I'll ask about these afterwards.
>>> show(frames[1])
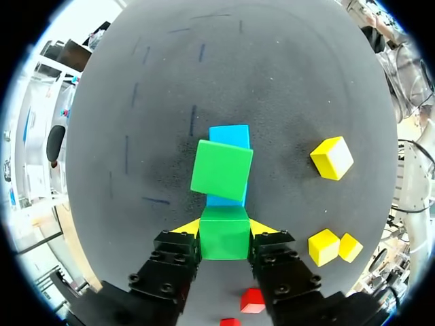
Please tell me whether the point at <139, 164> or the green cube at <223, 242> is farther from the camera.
The point at <139, 164>.
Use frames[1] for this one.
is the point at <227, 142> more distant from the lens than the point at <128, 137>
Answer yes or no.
No.
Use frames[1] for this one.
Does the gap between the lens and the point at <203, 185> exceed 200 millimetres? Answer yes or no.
No.
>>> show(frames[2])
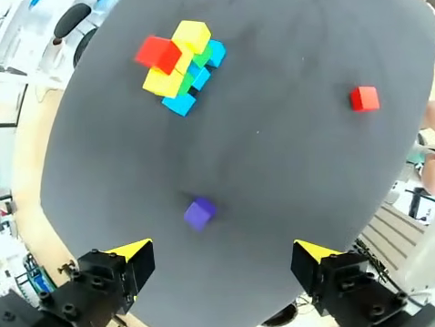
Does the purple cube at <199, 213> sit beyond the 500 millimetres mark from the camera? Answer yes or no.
No.
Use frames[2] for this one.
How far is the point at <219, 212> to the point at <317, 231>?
~148 millimetres.
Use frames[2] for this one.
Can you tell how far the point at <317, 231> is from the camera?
~237 millimetres.
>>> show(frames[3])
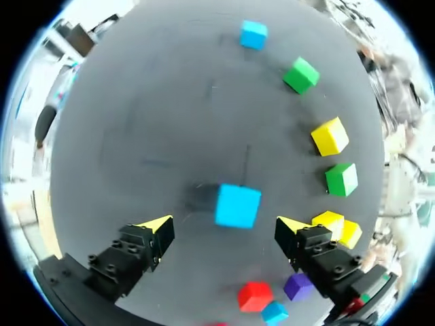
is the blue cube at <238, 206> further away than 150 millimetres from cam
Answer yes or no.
No.
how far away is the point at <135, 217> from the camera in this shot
~125 millimetres.
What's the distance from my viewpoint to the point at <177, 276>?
~126 millimetres.
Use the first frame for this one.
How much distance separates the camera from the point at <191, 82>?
~133 millimetres.
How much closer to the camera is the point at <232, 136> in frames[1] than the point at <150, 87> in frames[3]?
26 millimetres.
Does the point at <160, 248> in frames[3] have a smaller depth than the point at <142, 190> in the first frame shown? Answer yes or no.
Yes.
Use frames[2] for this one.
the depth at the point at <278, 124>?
~243 millimetres.
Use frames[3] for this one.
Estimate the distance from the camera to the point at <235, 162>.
~136 millimetres.
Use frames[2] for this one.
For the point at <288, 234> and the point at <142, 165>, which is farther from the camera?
The point at <142, 165>.
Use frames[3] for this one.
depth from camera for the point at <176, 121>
~132 millimetres.
